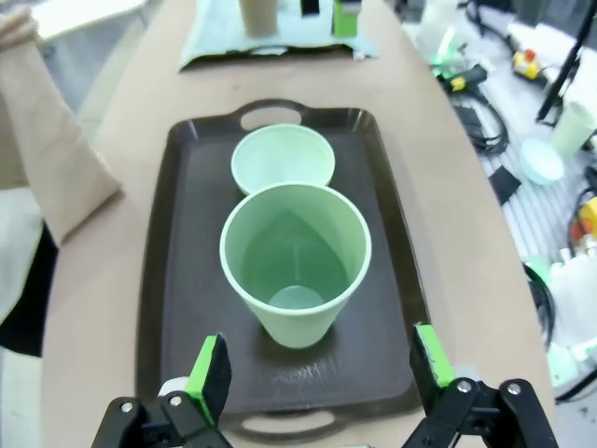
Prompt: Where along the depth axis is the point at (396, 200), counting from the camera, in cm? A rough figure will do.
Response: about 37 cm

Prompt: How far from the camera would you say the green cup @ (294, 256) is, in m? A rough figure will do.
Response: about 0.29 m

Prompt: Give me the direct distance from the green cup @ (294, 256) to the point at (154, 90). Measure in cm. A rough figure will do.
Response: about 44 cm

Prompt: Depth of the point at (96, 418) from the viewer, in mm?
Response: about 271 mm

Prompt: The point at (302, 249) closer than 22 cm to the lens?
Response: no

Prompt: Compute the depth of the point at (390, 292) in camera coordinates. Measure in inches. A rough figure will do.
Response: about 14 in

